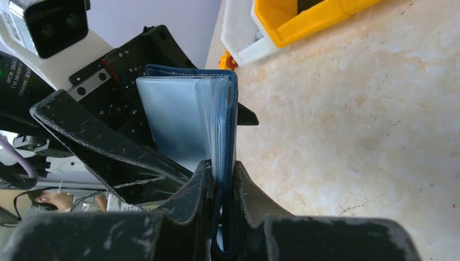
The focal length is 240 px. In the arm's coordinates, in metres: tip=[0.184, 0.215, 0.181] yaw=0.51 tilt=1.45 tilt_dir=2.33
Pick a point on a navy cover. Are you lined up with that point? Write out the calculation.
Navy cover: at (232, 125)
Spot straight below the gripper: (382, 188)
Error right in the image ≈ 0.040 m (measured parallel to the ground, though from here the point appears left of the landing spot)
Error up in the image ≈ 0.008 m
Image right, in the arm's axes = (cos(yaw), sin(yaw)) = (cos(0.51), sin(0.51)) = (0.873, 0.488)
Image up, in the arm's axes = (-sin(yaw), cos(yaw)) = (-0.488, 0.873)
Move = error right · image right + error up · image up = 0.040 · (0.873, 0.488) + 0.008 · (-0.488, 0.873) = (0.031, 0.027) m
Goal = tip + move = (0.184, 0.215) + (0.031, 0.027) = (0.215, 0.242) m
Length of the move = √(0.031² + 0.027²) = 0.041 m
Lined up (within 0.02 m)? 0.041 ≥ 0.02, so no
